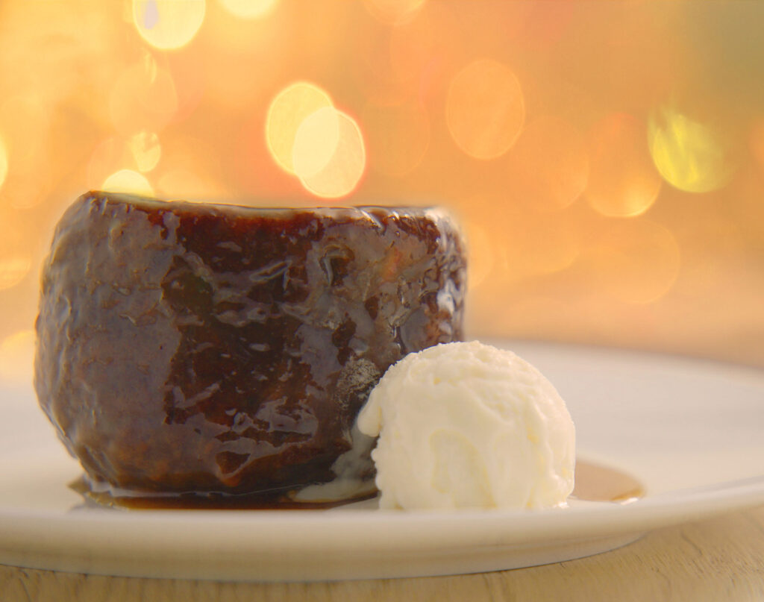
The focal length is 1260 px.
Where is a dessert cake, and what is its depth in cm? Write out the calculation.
Pixel: (233, 339)
Endpoints: (35, 372), (463, 298)
Size in pixels = sqrt((463 - 35)^2 + (372 - 298)^2) = 434 px
True size: about 8.1 cm
Distance = focal length * true size / size in pixels = 1260 * 8.1 / 434 = 23.5 cm
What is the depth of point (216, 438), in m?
0.23
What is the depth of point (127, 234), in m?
0.23
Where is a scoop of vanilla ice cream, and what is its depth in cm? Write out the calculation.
Pixel: (468, 432)
Endpoints: (359, 413), (574, 448)
Size in pixels = sqrt((574 - 359)^2 + (448 - 413)^2) = 218 px
True size: about 3.8 cm
Distance = focal length * true size / size in pixels = 1260 * 3.8 / 218 = 22.0 cm
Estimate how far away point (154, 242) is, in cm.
23.1
